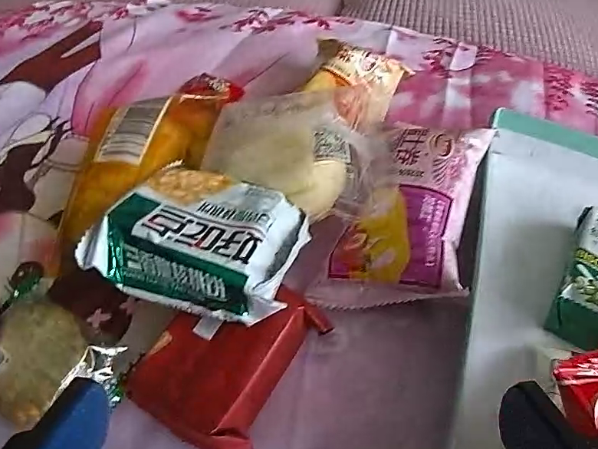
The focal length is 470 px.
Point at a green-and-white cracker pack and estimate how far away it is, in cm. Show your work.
Location: (201, 248)
Edges: (104, 214), (288, 269)
Span in pixels = √((288 - 104)² + (269 - 214)²) = 192 px
Real span ≈ 6.6 cm
Depth = focal length · real span / span in pixels = 470 · 6.6 / 192 = 16.2 cm
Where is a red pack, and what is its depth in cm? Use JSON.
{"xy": [224, 378], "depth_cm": 15.3}
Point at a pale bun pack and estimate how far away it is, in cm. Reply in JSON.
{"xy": [285, 156], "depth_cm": 18.8}
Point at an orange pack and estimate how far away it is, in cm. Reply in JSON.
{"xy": [132, 163], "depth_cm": 18.9}
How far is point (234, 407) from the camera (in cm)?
14.7
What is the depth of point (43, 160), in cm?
25.0
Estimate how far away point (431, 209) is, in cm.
18.0
